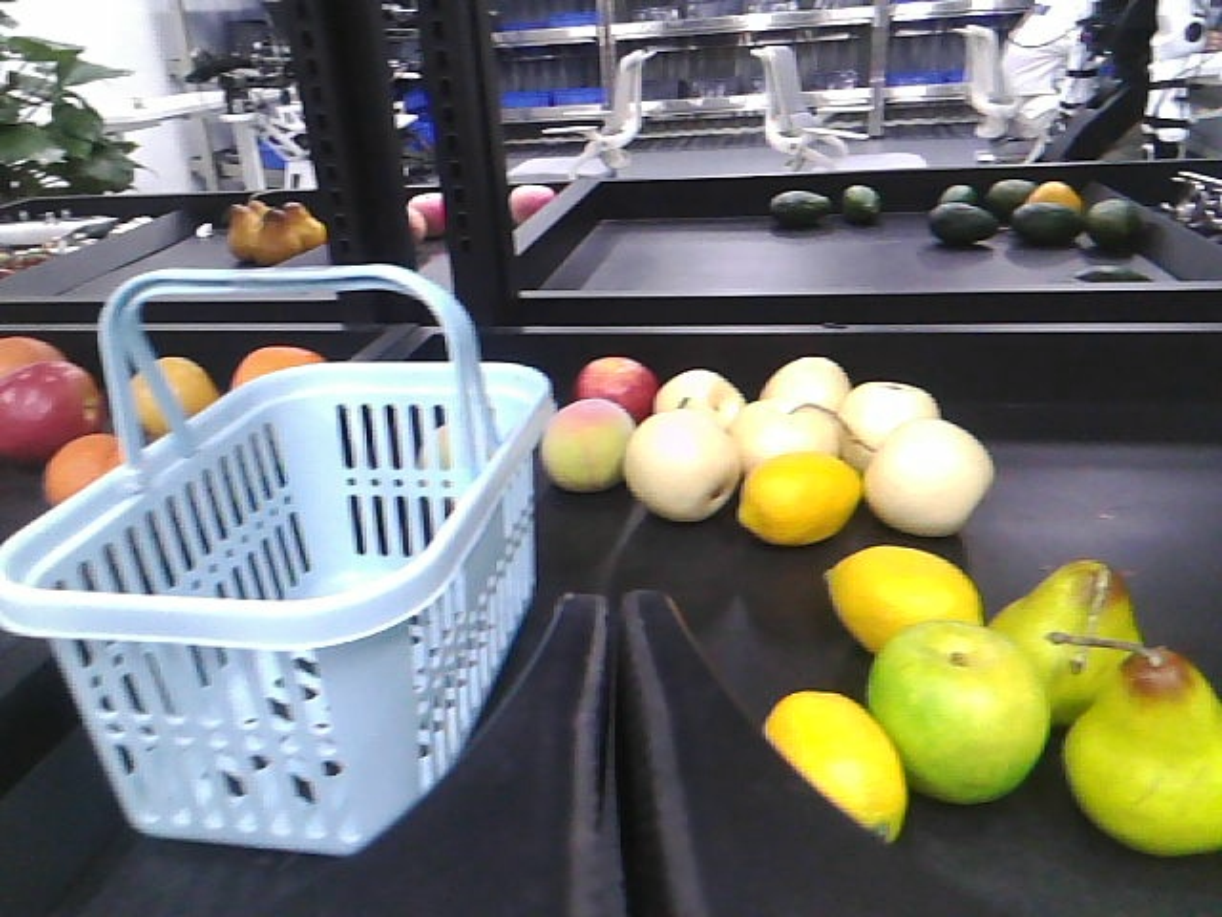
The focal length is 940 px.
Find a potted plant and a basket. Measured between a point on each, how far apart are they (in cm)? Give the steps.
Potted plant: pixel (58, 148), depth ≈ 262.6 cm
Basket: pixel (277, 606), depth ≈ 35.5 cm
Difference across the image ≈ 161.8 cm
Depth difference = 262.6 - 35.5 = 227.1 cm
Distance = √(difference across the image² + depth difference²) = √(161.8² + 227.1²) = 278.8 cm
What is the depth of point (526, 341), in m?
0.939
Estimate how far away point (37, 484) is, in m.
0.854
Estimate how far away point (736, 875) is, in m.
0.062
